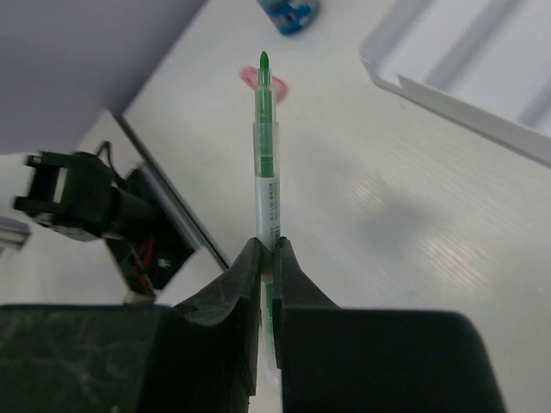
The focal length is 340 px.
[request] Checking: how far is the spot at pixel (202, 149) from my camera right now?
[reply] The camera is 458 mm from the spot at pixel (202, 149).
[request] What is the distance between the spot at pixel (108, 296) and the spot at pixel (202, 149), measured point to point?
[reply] I'd say 240 mm.
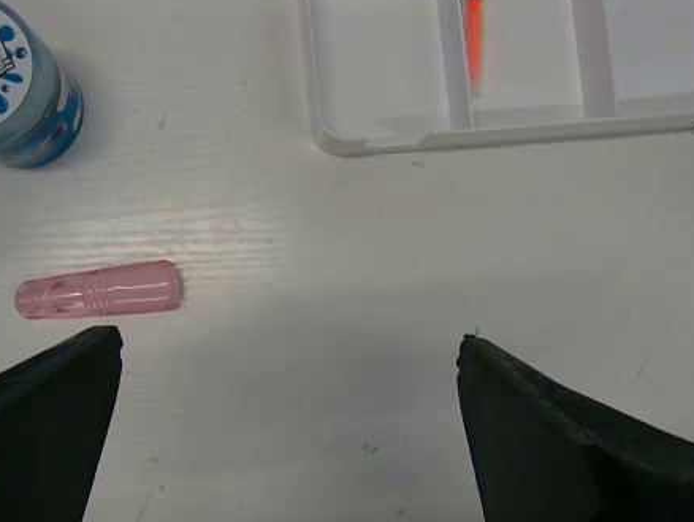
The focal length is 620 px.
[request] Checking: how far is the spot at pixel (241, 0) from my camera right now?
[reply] The camera is 345 mm from the spot at pixel (241, 0).
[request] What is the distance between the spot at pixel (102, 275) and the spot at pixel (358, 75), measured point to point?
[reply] I'd say 177 mm.
